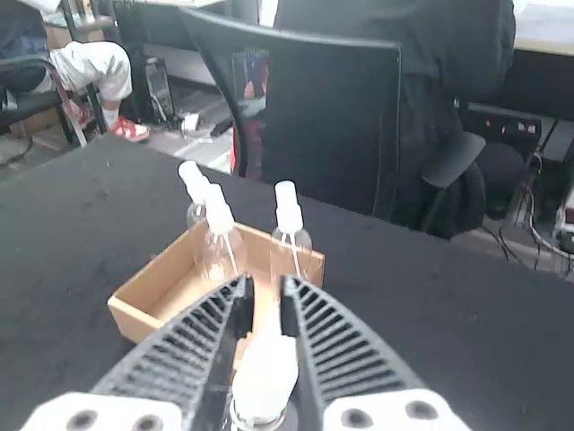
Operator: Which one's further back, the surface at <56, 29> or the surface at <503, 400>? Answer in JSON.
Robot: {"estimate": "surface at <56, 29>"}
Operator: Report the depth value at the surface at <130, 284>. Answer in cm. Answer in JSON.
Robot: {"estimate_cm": 38.9}
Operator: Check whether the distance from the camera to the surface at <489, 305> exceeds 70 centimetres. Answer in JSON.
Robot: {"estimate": false}
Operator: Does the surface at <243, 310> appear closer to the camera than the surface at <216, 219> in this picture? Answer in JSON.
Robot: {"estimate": true}
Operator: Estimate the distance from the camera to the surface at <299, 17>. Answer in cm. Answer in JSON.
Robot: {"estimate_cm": 64.0}
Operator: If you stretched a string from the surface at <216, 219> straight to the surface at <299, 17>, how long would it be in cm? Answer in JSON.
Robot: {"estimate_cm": 41.5}
